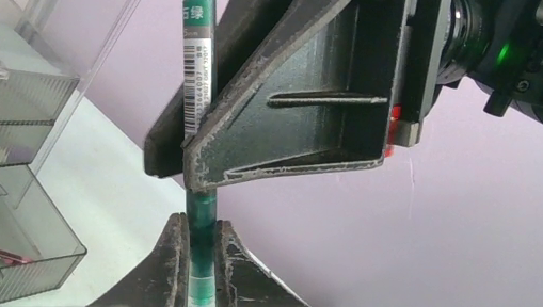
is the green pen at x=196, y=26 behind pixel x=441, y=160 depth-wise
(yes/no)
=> no
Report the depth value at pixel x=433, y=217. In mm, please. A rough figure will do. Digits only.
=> 667
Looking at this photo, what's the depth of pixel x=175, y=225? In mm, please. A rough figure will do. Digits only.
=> 130
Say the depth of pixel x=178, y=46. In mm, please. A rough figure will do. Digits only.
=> 736
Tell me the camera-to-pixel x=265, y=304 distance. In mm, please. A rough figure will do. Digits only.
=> 80
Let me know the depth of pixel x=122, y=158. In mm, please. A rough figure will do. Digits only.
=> 658
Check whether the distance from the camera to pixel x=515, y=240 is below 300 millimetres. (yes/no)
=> no
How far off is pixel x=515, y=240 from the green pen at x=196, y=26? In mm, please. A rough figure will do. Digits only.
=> 637
